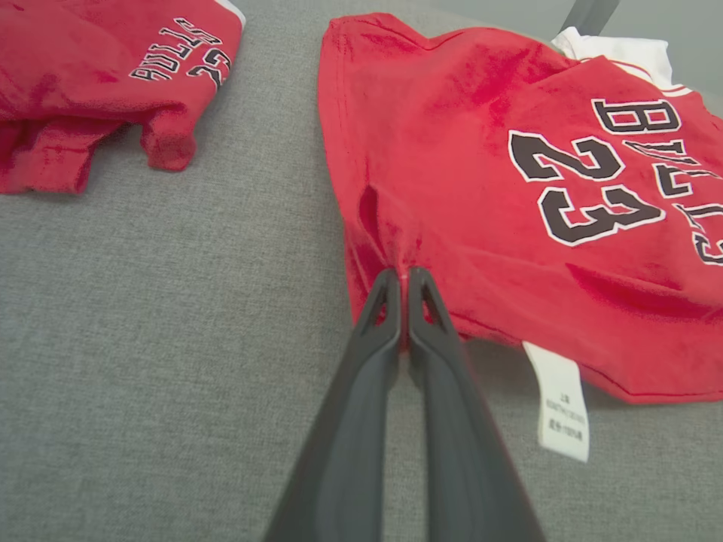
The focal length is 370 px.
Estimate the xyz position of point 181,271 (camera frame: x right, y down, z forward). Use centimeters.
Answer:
(-8.2, 0.0, 17.5)

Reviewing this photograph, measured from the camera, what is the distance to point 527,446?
16.3 centimetres

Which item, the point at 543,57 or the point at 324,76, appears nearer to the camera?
the point at 324,76

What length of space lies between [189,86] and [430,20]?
0.837 ft

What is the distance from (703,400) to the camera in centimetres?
17.6

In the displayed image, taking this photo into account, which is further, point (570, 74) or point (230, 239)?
point (570, 74)

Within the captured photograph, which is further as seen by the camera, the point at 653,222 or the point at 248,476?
the point at 653,222

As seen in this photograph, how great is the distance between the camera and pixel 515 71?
26.1 centimetres

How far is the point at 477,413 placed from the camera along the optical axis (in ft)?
0.207

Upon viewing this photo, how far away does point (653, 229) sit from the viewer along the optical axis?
213mm

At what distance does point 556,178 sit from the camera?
23.0cm

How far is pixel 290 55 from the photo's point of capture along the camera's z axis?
0.261 metres

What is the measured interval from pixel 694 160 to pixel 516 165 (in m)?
0.154

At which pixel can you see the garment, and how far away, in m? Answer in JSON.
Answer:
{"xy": [550, 210], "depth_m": 0.218}

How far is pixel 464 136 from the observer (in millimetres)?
234

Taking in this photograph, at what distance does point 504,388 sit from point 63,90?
0.793 ft

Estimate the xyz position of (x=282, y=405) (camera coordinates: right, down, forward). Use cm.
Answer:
(-3.3, 5.6, 15.8)

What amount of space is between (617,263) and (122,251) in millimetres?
261
